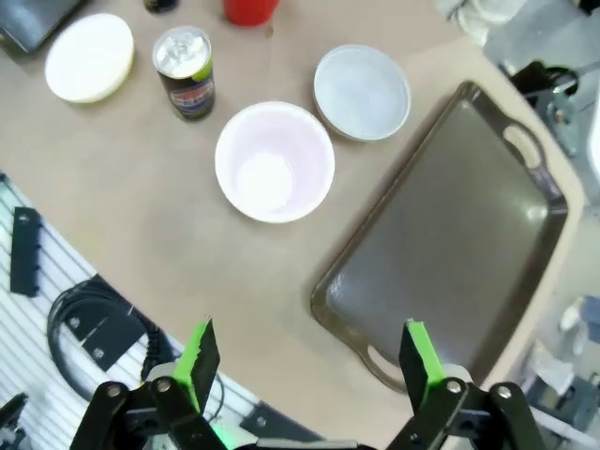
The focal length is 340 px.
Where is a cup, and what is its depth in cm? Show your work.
Pixel: (275, 160)
Edges: (274, 101), (274, 221)
Size in pixels = 221 - 101 = 120 px
True size ≈ 12.7 cm
Distance = focal length × true size / size in pixels = 340 × 12.7 / 120 = 36.0 cm
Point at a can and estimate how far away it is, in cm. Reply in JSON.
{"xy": [186, 72], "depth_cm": 25.0}
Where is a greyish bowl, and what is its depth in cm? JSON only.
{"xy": [361, 91], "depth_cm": 39.8}
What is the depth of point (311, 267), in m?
0.387
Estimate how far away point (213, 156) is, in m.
0.367
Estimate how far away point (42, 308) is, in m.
0.447
